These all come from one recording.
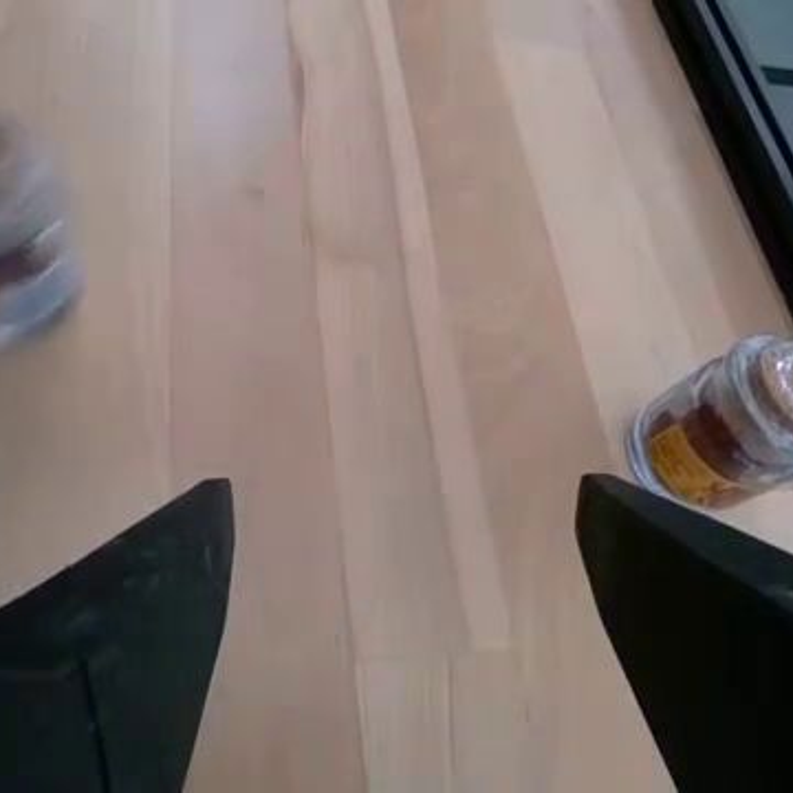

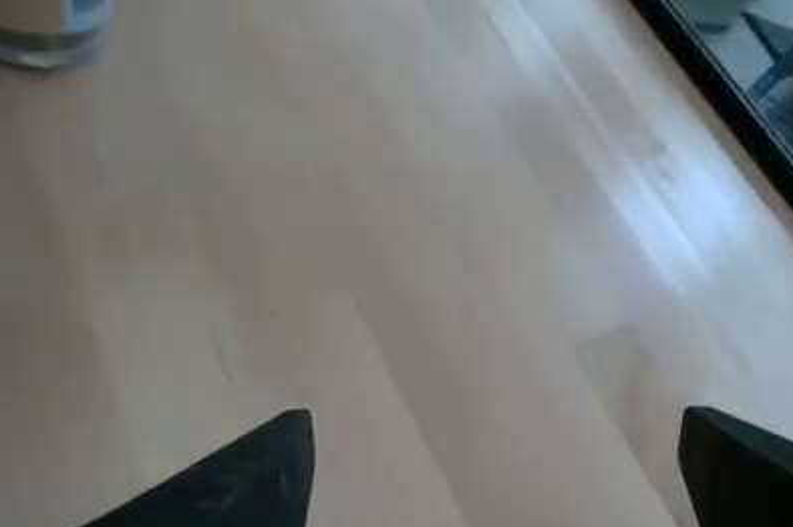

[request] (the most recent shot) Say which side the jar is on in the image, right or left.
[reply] Left.
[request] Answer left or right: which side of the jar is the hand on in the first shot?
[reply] Left.
